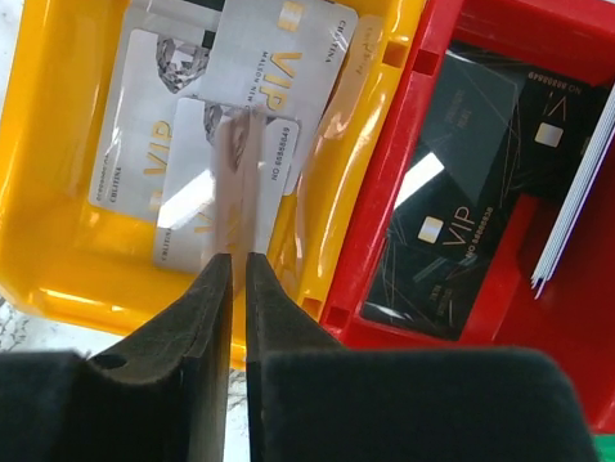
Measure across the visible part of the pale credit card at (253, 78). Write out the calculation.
Actual size ≈ 5.3 cm
Edges: (209, 62), (325, 104)
Size in pixels = √((325 - 209)² + (104 - 62)²) = 123 px
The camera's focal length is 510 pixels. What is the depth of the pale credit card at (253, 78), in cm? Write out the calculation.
Distance = focal length · actual size / size in pixels = 510 · 5.3 / 123 = 22.0 cm
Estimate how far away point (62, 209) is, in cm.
21.9
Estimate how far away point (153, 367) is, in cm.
7.1
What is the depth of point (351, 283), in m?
0.171
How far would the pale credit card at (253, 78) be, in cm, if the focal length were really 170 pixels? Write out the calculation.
Distance = focal length · actual size / size in pixels = 170 · 5.3 / 123 = 7.3 cm
